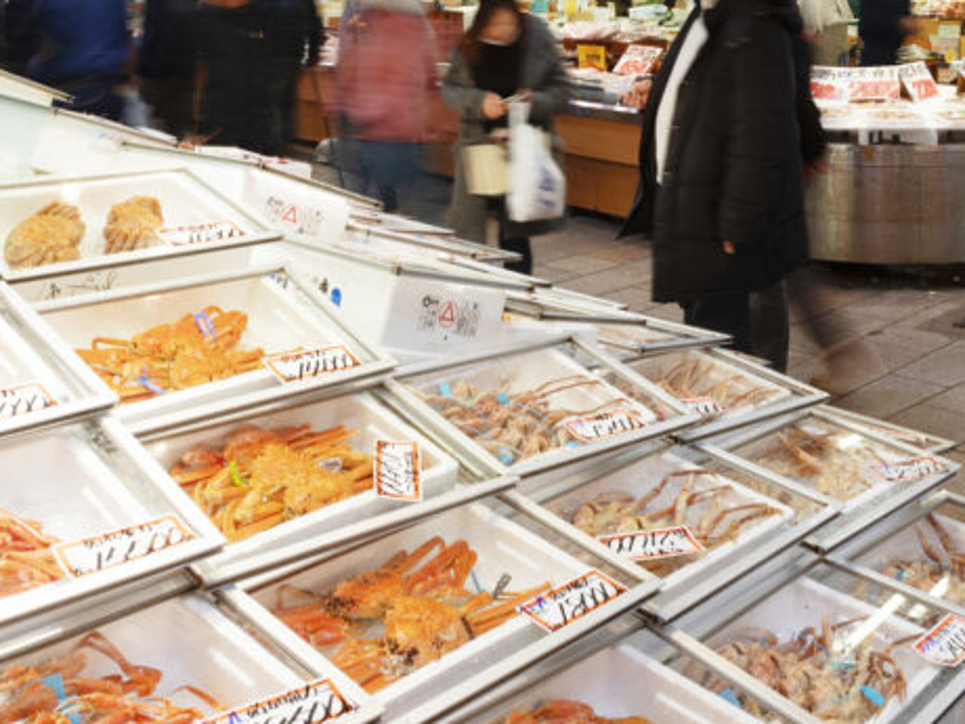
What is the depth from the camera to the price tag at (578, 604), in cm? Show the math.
Edges: (517, 610), (625, 588)
Physical span parallel to the image plane: about 20.2 cm
Span in the image = sqrt((625 - 517)^2 + (610 - 588)^2) = 110 px
Focal length: about 1280 px
Depth = focal length * physical span / span in the image = 1280 * 20.2 / 110 = 235.1 cm
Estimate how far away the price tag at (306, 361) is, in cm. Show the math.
Edges: (270, 370), (357, 357)
Physical span parallel to the image plane: about 18.7 cm
Span in the image = sqrt((357 - 270)^2 + (370 - 357)^2) = 88 px
Depth = focal length * physical span / span in the image = 1280 * 18.7 / 88 = 272.0 cm
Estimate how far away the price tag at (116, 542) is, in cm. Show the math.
Edges: (61, 563), (187, 528)
Physical span parallel to the image plane: about 20.4 cm
Span in the image = sqrt((187 - 61)^2 + (563 - 528)^2) = 131 px
Depth = focal length * physical span / span in the image = 1280 * 20.4 / 131 = 199.3 cm
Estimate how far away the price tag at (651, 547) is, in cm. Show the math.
Edges: (605, 550), (697, 537)
Physical span parallel to the image plane: about 19.5 cm
Span in the image = sqrt((697 - 605)^2 + (550 - 537)^2) = 93 px
Depth = focal length * physical span / span in the image = 1280 * 19.5 / 93 = 268.4 cm
